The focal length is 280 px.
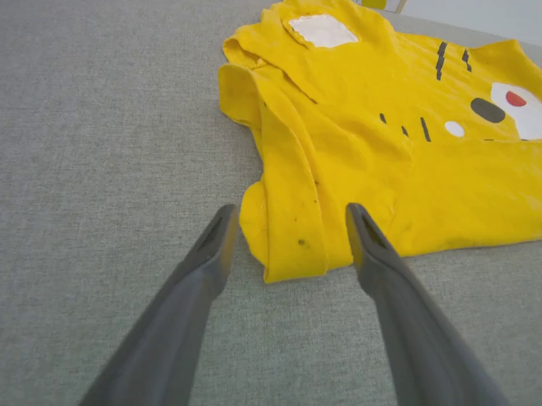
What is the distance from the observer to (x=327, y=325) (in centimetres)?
14.1

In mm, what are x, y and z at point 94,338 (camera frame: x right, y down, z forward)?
(-80, 61, 127)

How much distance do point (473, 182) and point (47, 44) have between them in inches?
13.22

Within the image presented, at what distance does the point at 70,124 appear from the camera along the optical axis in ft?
0.569

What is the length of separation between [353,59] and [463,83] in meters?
0.117

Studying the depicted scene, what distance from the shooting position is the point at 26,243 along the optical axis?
13.9 cm

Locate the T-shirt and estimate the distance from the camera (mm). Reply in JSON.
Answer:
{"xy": [458, 186], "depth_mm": 182}

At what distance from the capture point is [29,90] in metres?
0.183

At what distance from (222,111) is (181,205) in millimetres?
73

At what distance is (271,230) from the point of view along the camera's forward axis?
12.6 centimetres

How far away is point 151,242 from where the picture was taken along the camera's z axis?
0.147 meters

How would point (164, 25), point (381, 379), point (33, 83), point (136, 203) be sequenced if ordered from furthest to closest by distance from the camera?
point (164, 25) → point (33, 83) → point (136, 203) → point (381, 379)

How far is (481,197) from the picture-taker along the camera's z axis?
0.588ft

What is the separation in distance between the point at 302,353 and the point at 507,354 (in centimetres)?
12.2

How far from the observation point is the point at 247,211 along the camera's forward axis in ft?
0.439

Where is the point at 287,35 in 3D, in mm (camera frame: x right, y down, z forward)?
(15, -155, 247)

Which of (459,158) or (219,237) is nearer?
(219,237)

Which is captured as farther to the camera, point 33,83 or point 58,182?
point 33,83
